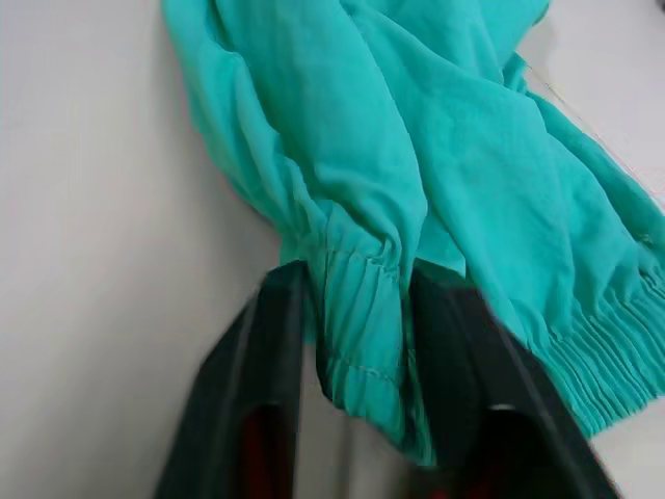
estimated depth of the spot at (460,327) (m):
0.07
camera-nearest of the spot at (299,344) and the spot at (604,395):
spot at (299,344)
distance camera to the spot at (458,260) (m):
0.11
the spot at (537,217) depth (m):
0.12
